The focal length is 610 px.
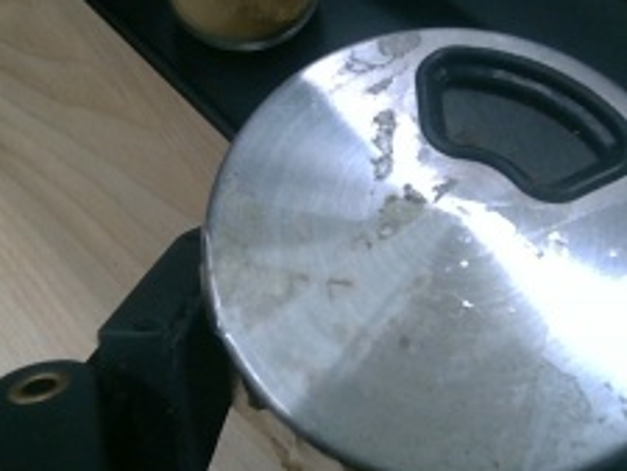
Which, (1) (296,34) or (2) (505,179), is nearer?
(2) (505,179)

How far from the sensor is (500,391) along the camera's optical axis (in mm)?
66

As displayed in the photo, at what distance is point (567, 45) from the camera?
0.856 feet

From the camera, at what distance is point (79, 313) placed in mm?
232

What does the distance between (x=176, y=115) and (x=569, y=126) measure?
21.5 centimetres

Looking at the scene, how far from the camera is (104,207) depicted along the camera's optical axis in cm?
25.2

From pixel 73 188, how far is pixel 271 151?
0.200m

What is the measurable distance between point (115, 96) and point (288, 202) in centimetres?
22.6

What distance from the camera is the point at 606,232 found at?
2.87 inches

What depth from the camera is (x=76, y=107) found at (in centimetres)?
27.6

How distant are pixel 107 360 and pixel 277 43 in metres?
0.215

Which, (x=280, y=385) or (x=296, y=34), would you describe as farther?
(x=296, y=34)

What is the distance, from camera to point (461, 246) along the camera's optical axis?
7.3 cm

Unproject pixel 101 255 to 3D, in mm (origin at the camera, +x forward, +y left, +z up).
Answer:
(243, 81, -7)

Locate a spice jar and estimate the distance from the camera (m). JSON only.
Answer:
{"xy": [458, 263], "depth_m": 0.072}

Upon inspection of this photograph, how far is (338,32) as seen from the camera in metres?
0.272

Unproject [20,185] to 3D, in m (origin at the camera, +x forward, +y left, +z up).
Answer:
(0.260, 0.119, 0.021)
